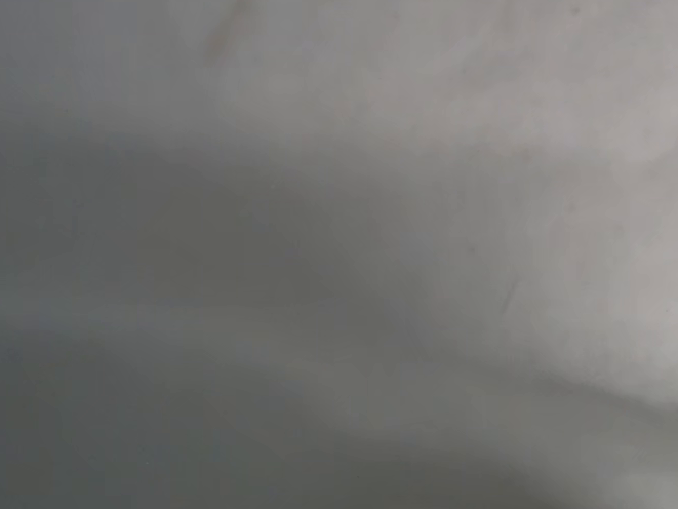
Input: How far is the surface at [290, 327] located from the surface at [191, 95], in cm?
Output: 3.2cm
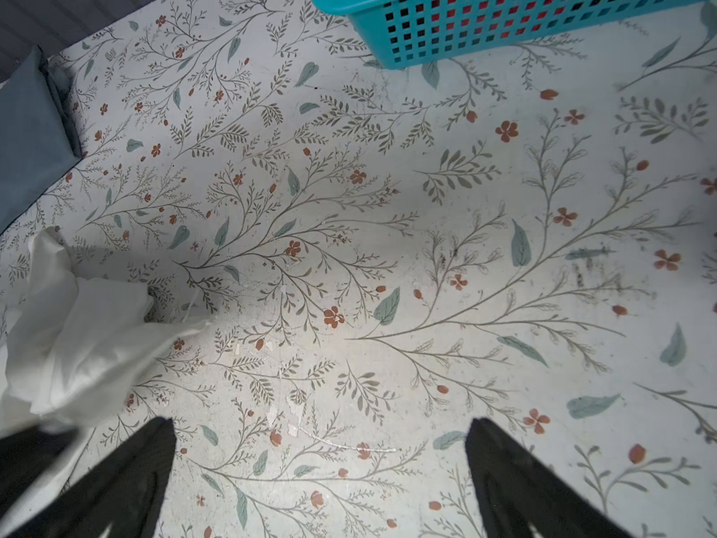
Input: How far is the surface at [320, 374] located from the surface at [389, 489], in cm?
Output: 9.7cm
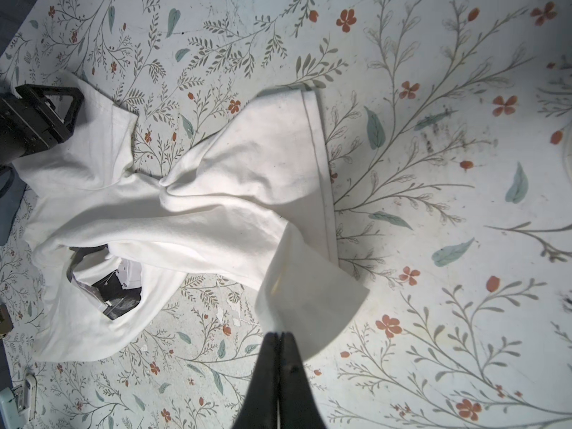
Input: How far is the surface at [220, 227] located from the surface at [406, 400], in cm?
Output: 22.9cm
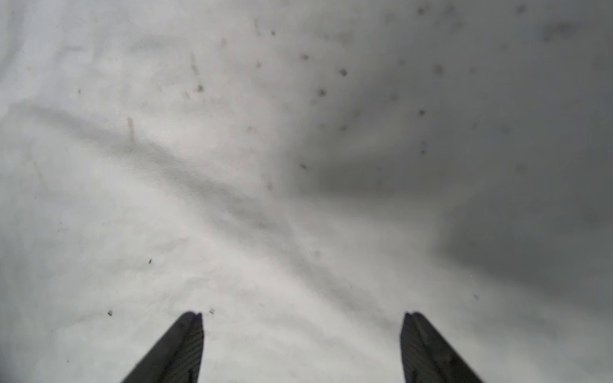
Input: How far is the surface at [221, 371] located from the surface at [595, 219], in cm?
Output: 17.1cm
